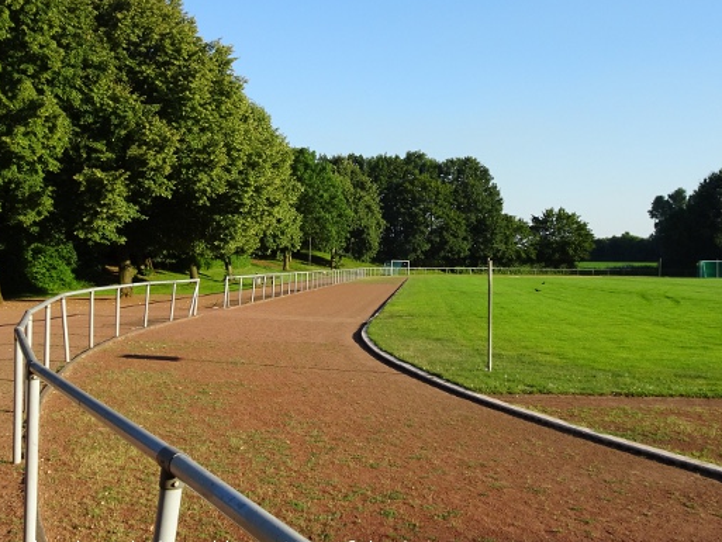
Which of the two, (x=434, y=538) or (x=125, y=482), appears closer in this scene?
(x=434, y=538)

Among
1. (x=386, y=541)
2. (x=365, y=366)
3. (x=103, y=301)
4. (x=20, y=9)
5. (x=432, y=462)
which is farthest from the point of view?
(x=103, y=301)

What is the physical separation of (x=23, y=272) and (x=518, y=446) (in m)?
26.9

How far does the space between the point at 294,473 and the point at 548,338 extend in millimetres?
13418

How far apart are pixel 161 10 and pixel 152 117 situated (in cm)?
602

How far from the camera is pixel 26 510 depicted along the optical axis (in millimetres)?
4096

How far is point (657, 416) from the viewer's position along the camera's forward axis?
30.4ft

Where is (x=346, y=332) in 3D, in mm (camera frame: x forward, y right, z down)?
(19525, -342, 1506)

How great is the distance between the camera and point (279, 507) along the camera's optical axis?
17.7ft

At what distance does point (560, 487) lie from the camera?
242 inches

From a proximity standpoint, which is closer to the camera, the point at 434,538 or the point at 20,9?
the point at 434,538

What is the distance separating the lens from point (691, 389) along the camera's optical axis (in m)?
11.1

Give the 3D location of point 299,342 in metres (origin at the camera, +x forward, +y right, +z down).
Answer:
(16.65, -1.29, 1.49)

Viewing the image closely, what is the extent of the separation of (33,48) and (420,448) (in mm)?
20857

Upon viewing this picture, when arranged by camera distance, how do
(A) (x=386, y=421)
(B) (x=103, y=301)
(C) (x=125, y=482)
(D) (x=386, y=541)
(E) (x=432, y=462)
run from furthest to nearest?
1. (B) (x=103, y=301)
2. (A) (x=386, y=421)
3. (E) (x=432, y=462)
4. (C) (x=125, y=482)
5. (D) (x=386, y=541)

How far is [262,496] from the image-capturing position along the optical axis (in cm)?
564

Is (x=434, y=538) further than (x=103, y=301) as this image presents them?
No

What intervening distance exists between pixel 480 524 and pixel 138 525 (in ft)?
7.05

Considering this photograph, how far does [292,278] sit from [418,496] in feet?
109

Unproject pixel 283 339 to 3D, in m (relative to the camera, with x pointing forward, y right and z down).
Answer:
(17.08, -1.65, 1.47)

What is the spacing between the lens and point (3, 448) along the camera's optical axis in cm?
662

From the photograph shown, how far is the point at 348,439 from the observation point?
25.3 ft

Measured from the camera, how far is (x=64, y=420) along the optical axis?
303 inches
